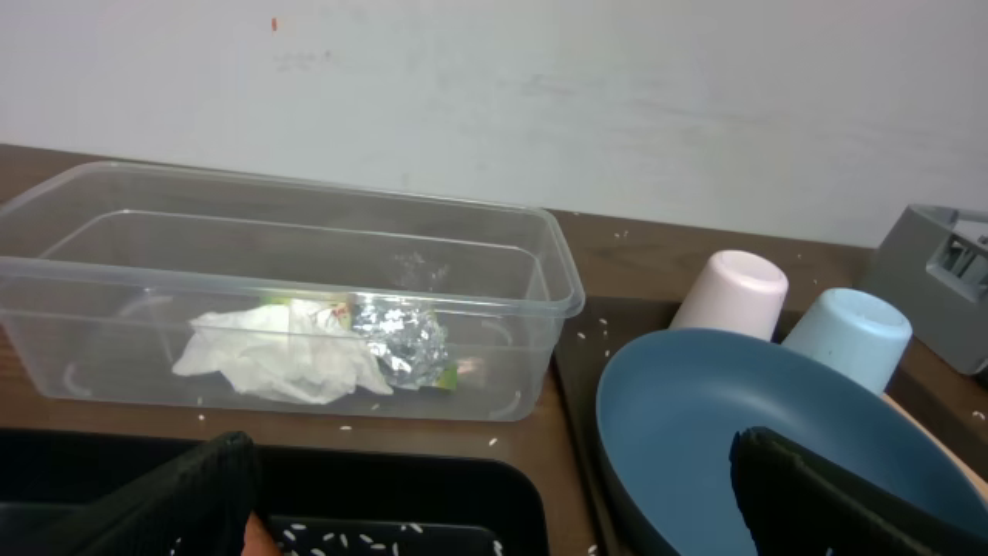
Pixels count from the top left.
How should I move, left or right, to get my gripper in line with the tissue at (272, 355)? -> left
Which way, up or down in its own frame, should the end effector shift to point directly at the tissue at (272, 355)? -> down
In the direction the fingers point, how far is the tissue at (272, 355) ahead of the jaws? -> 152 millimetres
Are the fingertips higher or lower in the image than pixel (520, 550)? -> higher
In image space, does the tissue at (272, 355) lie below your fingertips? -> no
